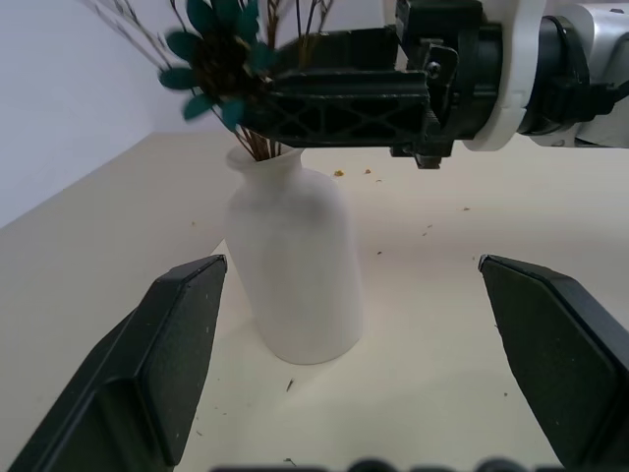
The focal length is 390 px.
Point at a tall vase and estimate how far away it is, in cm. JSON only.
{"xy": [289, 240], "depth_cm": 21.1}
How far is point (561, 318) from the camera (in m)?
0.070
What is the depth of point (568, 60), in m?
0.150
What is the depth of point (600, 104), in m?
0.154
